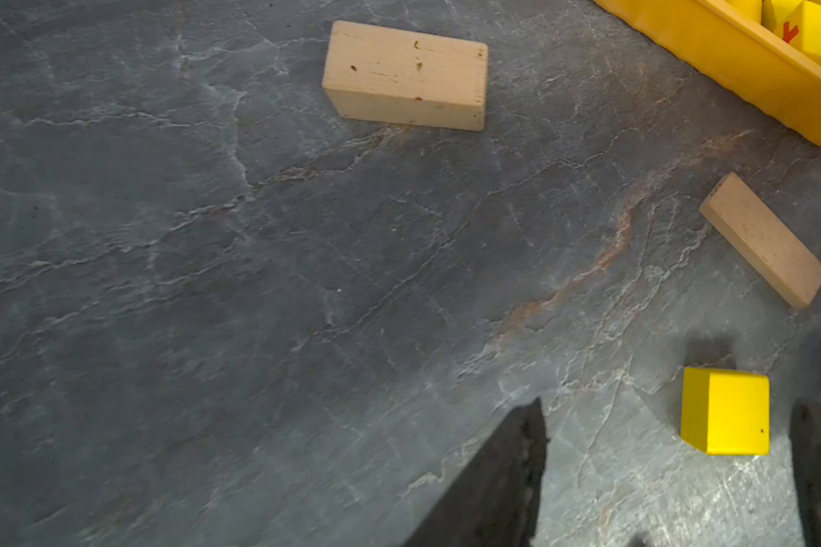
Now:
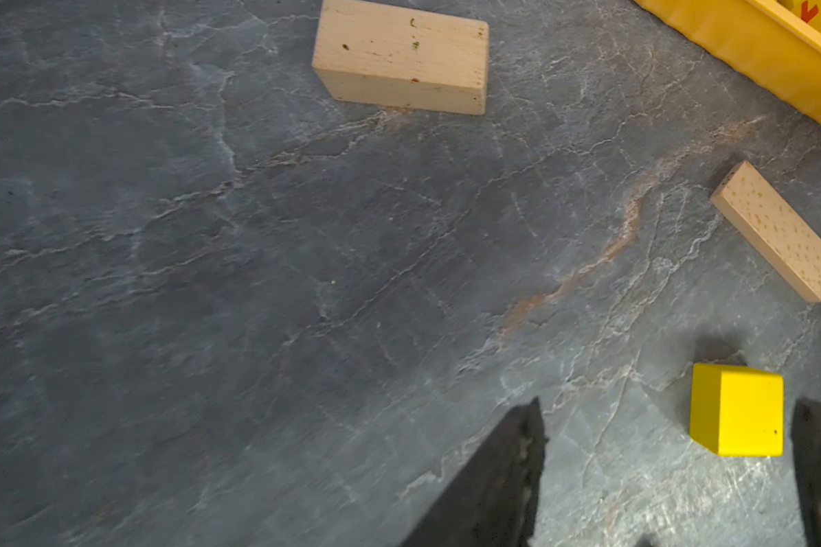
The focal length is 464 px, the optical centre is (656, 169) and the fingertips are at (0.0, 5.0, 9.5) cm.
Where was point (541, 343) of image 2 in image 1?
[537, 348]
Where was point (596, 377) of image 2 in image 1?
[590, 380]
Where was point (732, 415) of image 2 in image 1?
[720, 415]
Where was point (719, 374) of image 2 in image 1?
[708, 376]
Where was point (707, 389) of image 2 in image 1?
[696, 391]
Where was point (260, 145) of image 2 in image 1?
[271, 160]
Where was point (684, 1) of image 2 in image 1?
[672, 22]
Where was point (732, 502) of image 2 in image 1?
[722, 501]
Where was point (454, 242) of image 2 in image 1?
[454, 252]
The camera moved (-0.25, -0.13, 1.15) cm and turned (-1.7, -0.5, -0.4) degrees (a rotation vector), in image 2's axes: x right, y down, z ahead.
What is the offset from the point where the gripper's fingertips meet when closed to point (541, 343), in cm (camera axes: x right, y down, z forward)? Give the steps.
Same point in image 1: (537, 348)
Lens distortion: small
Without the rotation = (537, 348) rotated by (1.7, 0.5, 0.4) degrees = (541, 331)
Shift in y = 331 - 343 = -12 px
Pixels from centre = 331 - 169 = 162 px
Depth = (focal length * move down - pixels from centre * move ahead) / shift = (464 * (-0.13) - 162 * 1.15) / (-12) = (-60.32 - 186.3) / (-12) = -246.62 / (-12) = 20.6 cm
Right of the camera ~ -5.1 cm
Down from the camera ~ 7.2 cm
Offset = (right, down, depth) - fingertips = (-5.1, 7.2, 20.6) - (0.0, 5.0, 9.5) = (-5.1, 2.2, 11.1) cm
Would the fingertips close on that exact spot? no
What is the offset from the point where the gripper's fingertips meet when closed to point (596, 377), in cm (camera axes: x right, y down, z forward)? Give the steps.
Same point in image 1: (590, 380)
Lens distortion: small
Without the rotation = (590, 380) rotated by (1.7, 0.5, 0.4) degrees = (594, 363)
Shift in y = 363 - 377 = -14 px
Pixels from centre = 363 - 169 = 194 px
Depth = (focal length * move down - pixels from centre * move ahead) / shift = (464 * (-0.13) - 194 * 1.15) / (-14) = (-60.32 - 223.1) / (-14) = -283.42 / (-14) = 20.2 cm
Right of the camera ~ -2.6 cm
Down from the camera ~ 8.5 cm
Offset = (right, down, depth) - fingertips = (-2.6, 8.5, 20.2) - (0.0, 5.0, 9.5) = (-2.6, 3.5, 10.7) cm
Would the fingertips close on that exact spot? no
